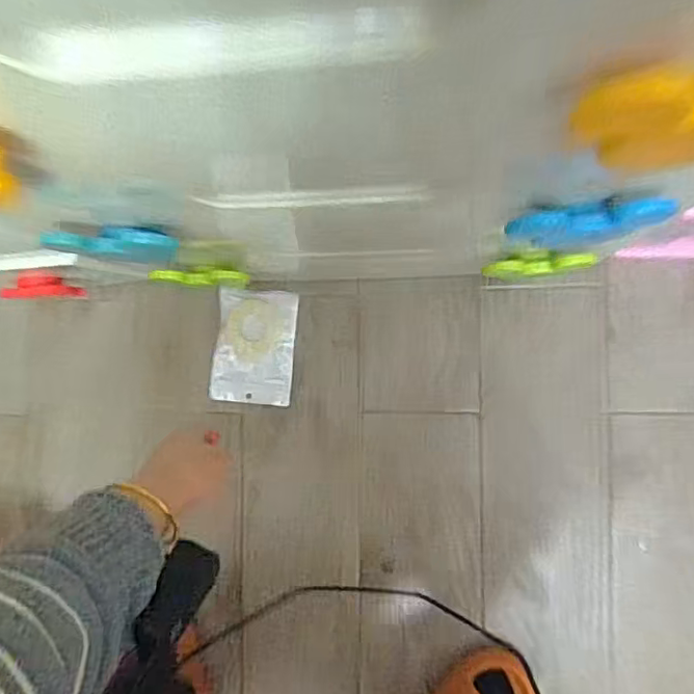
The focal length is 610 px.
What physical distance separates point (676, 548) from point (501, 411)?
0.254m

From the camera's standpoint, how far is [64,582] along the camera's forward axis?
0.994 feet

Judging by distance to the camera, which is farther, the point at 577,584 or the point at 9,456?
the point at 9,456

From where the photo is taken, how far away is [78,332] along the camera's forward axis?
2.679ft

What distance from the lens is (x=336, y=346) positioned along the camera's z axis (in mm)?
761

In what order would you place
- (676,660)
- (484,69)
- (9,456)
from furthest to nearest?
(9,456)
(676,660)
(484,69)

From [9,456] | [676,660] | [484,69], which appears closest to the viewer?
[484,69]

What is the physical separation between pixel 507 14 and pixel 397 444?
488 mm

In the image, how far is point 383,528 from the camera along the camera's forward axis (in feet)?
2.439

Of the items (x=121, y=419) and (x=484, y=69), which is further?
(x=121, y=419)

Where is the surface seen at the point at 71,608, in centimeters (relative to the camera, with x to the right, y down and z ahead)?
(-13.4, 12.7, 29.3)

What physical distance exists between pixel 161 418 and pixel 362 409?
0.263 meters

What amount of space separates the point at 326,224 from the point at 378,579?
437 mm

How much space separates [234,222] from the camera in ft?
2.442

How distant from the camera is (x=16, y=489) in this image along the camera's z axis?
32.10 inches

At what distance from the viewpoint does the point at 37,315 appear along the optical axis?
82.2cm

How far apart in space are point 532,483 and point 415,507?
0.475ft

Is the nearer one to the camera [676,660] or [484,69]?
[484,69]

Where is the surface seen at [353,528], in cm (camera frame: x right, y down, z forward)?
(0.8, 22.4, 74.9)

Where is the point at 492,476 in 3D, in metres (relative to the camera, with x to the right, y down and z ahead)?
(0.178, 0.158, 0.739)

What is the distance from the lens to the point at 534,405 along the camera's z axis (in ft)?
2.412

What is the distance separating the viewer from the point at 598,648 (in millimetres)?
716

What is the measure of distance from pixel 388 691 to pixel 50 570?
578 mm
